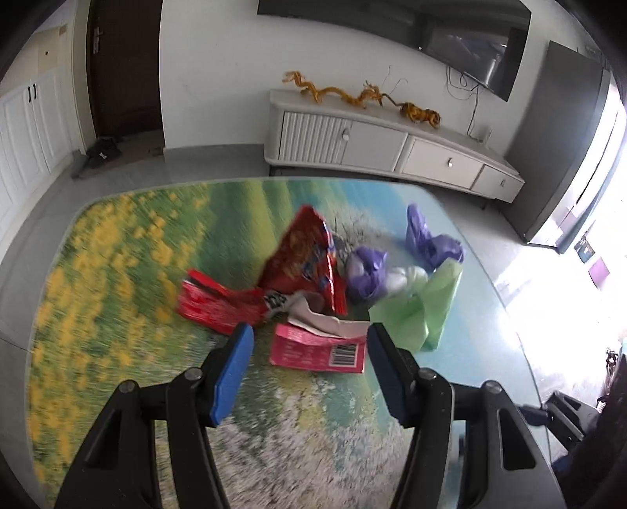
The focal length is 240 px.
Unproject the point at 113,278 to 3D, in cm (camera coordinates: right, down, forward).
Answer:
(-20.1, 1.5, 18.5)

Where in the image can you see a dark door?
(125, 66)

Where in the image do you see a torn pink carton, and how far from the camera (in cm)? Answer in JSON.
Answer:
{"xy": [319, 348], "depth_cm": 16.6}

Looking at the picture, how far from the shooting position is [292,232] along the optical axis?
0.175 m

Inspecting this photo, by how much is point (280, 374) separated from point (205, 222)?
0.180 m

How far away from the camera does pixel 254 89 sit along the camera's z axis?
92.7 centimetres

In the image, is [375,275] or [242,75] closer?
[375,275]

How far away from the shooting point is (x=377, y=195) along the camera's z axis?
33.4cm

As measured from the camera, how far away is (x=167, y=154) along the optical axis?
3.630 feet

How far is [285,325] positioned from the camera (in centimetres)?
16.3

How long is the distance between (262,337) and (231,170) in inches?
45.67

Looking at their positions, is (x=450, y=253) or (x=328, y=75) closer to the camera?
(x=450, y=253)

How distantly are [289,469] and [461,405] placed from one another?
130 mm

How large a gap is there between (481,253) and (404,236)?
1139mm

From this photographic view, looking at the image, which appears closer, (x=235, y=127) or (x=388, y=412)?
(x=388, y=412)

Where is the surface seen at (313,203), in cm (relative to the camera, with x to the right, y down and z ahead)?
(0.4, -7.6, 29.7)

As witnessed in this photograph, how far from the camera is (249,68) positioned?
0.831 meters

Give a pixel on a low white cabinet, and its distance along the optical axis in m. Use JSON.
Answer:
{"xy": [392, 148], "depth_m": 1.004}

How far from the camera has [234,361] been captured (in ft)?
0.281

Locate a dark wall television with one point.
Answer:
(450,35)

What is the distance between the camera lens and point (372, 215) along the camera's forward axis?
0.987 feet
